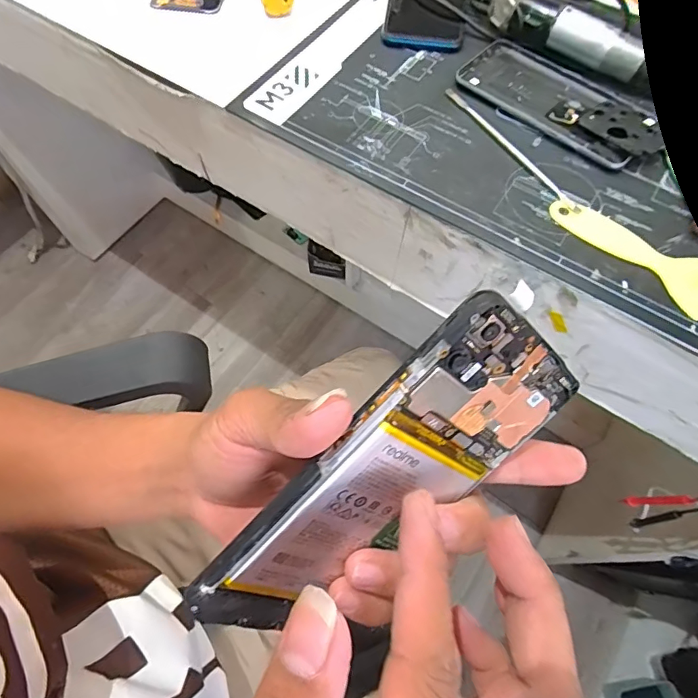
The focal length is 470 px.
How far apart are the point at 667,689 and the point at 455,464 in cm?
92.1

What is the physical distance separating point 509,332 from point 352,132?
30.1 centimetres

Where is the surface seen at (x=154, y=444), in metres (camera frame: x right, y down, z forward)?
(-0.104, 0.051, 0.250)

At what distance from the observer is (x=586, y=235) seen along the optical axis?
344mm

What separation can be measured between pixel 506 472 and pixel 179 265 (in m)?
1.219

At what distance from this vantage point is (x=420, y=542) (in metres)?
0.150

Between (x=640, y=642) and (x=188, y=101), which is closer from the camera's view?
(x=188, y=101)

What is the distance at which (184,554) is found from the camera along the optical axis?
1.314 feet

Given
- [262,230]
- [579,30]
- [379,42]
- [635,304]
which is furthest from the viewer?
[262,230]

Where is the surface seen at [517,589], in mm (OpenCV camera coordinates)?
(55, 78, 152)

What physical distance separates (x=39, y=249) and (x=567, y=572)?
147.6 cm

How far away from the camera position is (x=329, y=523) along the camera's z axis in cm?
17.0

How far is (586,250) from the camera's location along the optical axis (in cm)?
33.7

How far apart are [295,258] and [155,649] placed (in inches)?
39.46

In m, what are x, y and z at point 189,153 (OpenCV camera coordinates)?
(-0.171, -0.208, 0.498)

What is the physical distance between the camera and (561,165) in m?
0.374

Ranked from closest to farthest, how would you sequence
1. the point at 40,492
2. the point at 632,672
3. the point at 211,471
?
1. the point at 211,471
2. the point at 40,492
3. the point at 632,672

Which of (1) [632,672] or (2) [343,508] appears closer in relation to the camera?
(2) [343,508]

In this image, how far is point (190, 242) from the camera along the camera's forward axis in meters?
1.284

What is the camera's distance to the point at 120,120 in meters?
0.538

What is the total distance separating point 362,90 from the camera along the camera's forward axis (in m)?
0.411

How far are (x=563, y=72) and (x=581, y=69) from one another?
0.049 ft
